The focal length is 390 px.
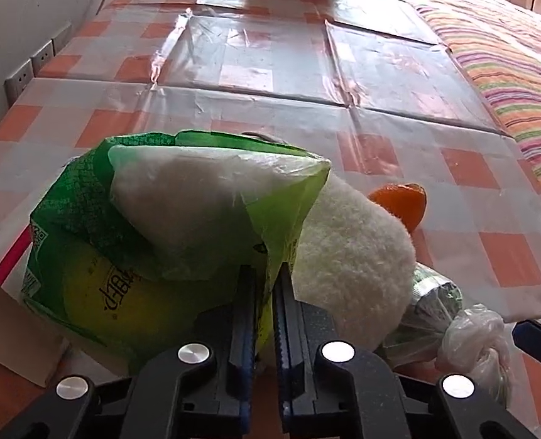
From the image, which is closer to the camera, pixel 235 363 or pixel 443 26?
pixel 235 363

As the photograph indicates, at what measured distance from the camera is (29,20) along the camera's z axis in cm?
53.8

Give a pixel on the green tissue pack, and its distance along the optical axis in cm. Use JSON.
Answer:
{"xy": [146, 236], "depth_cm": 12.4}

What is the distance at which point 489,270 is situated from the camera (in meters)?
0.265

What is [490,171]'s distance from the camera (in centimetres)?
35.1

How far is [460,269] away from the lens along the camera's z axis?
0.263 metres

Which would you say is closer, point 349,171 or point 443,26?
point 349,171

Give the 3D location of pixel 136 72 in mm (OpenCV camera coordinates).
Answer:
(-143, -154, 372)

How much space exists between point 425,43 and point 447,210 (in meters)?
0.402

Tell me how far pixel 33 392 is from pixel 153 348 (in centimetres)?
10.7

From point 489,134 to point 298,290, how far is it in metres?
0.375

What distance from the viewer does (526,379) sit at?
20.6 centimetres

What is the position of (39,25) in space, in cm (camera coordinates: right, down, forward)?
(-44.4, -36.3, 57.7)

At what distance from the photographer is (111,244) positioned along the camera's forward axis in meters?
0.126

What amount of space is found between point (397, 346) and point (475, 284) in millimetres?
114

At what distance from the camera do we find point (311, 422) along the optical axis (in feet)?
0.227

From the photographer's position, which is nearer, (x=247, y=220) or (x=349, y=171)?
(x=247, y=220)

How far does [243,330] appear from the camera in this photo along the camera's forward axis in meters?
0.092
